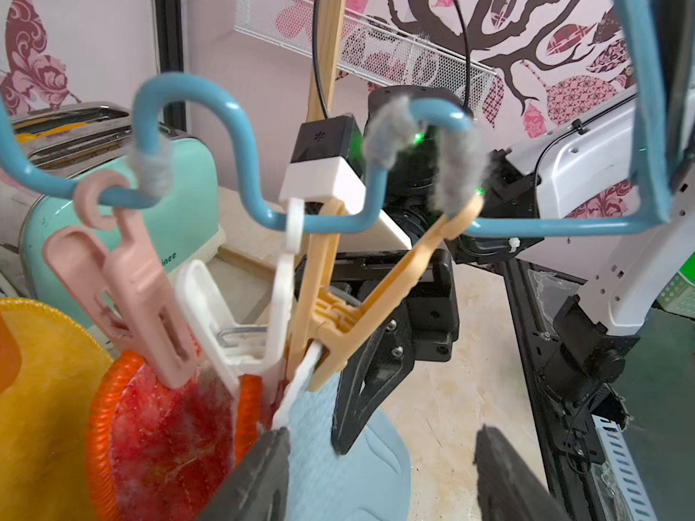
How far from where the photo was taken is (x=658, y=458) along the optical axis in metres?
0.479

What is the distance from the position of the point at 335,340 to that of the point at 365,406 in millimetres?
90

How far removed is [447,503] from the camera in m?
0.390

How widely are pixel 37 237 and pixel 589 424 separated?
2.241ft

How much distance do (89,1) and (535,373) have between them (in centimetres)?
84.5

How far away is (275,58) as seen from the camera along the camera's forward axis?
68.4cm

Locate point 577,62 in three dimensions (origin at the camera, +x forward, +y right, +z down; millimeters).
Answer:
(568, 391, -313)

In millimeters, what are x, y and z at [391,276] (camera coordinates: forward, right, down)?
(118, 15, 5)

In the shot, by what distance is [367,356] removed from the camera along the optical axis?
0.191 meters

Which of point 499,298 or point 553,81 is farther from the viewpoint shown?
point 499,298

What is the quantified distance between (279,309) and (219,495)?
51 mm

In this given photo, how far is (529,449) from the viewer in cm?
45.8

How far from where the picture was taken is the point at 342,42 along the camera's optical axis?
627mm

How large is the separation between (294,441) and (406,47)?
638mm

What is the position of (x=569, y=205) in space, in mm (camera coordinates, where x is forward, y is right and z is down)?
(283, 184, -42)

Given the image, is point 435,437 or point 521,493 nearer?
point 521,493

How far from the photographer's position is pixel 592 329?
0.431 meters

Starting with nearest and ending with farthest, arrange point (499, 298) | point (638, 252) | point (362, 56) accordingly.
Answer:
point (638, 252), point (362, 56), point (499, 298)

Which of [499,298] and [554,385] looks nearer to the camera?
[554,385]

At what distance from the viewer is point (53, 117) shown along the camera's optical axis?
44.9 centimetres

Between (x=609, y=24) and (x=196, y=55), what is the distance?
0.735 m

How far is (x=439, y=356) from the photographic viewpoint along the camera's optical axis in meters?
0.233

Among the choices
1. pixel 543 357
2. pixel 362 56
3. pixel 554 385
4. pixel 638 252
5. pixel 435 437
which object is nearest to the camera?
pixel 638 252
